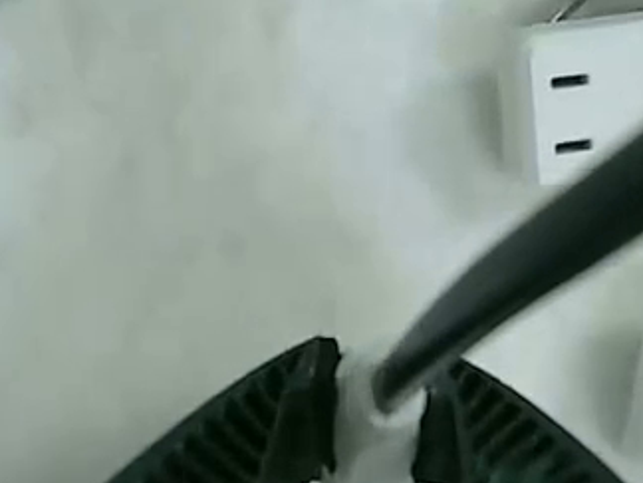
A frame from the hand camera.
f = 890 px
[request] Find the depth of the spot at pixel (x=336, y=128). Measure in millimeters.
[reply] 186 millimeters
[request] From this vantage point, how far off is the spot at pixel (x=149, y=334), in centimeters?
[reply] 18.0 centimeters
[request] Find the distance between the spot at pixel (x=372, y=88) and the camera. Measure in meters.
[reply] 0.187 meters
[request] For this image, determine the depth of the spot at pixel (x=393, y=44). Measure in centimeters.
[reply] 18.9 centimeters
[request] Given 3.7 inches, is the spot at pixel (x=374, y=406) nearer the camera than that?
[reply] No
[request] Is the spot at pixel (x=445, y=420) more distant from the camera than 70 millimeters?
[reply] Yes
